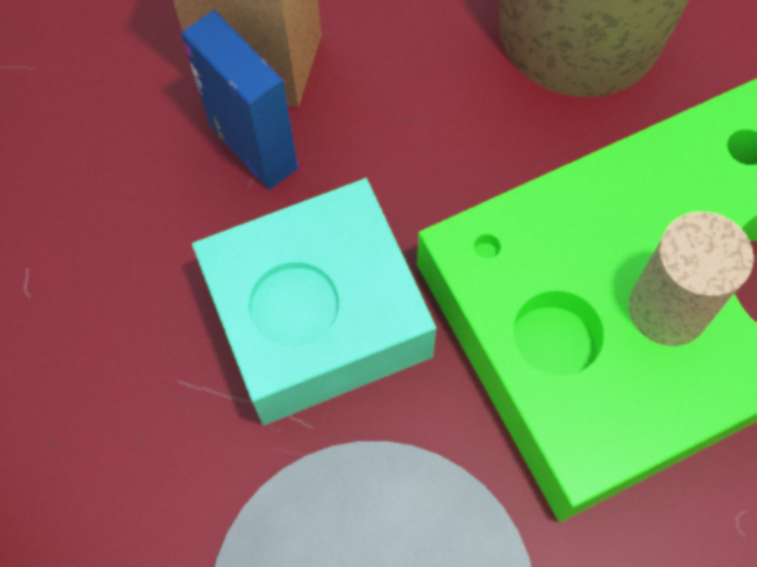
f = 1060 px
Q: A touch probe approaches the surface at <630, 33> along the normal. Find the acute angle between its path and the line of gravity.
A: 88 degrees
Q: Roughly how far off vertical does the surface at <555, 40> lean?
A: 3 degrees
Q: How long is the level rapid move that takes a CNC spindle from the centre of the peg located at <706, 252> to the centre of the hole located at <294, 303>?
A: 12.3 cm
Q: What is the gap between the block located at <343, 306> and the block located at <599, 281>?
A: 0.9 cm
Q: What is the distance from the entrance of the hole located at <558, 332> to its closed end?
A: 1.6 cm
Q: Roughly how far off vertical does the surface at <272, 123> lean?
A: 0 degrees
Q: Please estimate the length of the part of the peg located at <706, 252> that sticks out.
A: 4.5 cm
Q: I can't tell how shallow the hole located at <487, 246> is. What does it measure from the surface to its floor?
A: 0.8 cm
